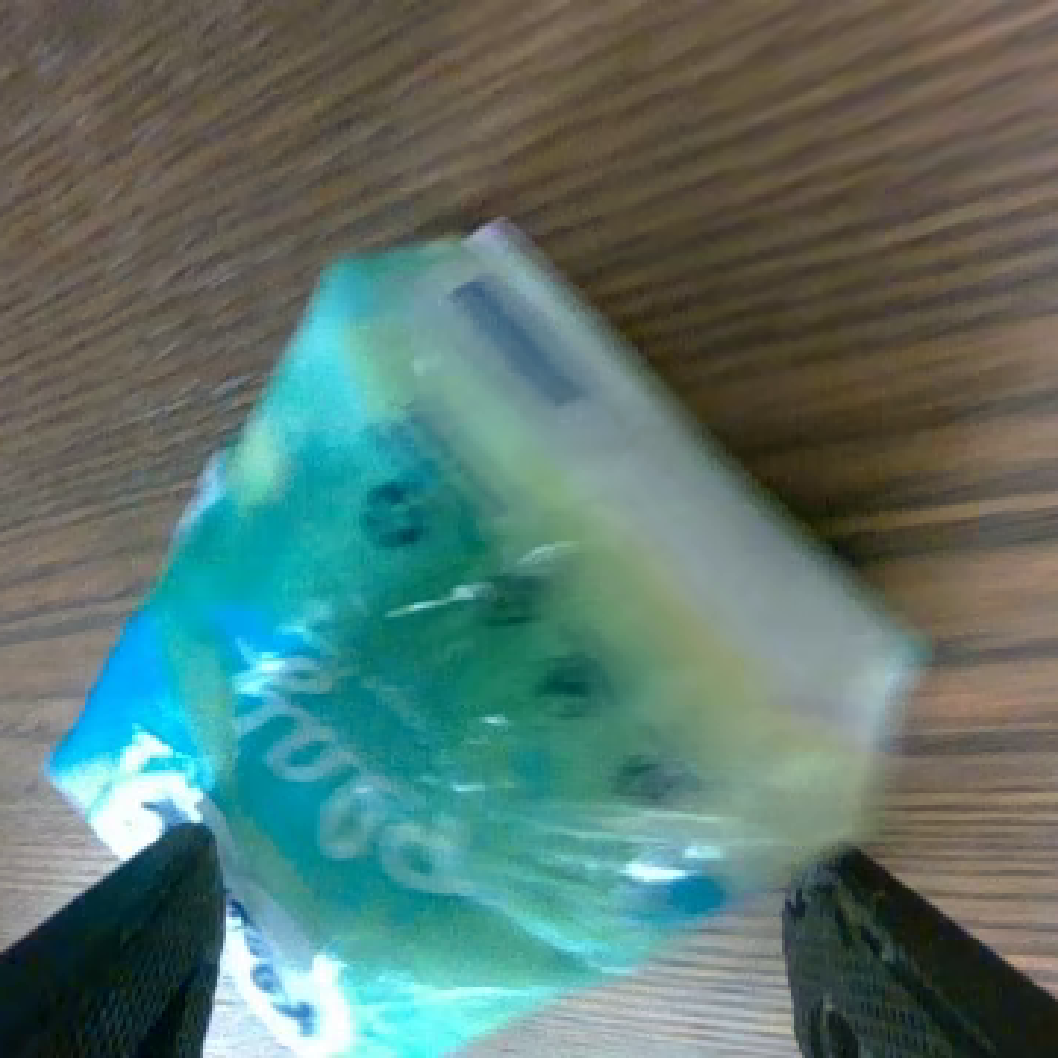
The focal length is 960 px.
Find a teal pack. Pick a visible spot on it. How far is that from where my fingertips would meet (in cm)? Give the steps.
Where the fingertips would meet: pixel (497, 875), depth ≈ 9.5 cm
Teal pack: pixel (504, 680), depth ≈ 7.1 cm
Ahead = object depth - fingertip depth = 7.1 - 9.5 = -2.4 cm
Right of the fingertips ≈ 0.0 cm
Down from the fingertips ≈ -2.3 cm
Distance = √(ahead² + right² + down²) = √((-2.4)² + 0.0² + (-2.3)²) = 3.3 cm
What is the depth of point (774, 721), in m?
0.067
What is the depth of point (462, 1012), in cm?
8.4
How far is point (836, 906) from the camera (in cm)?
8.0
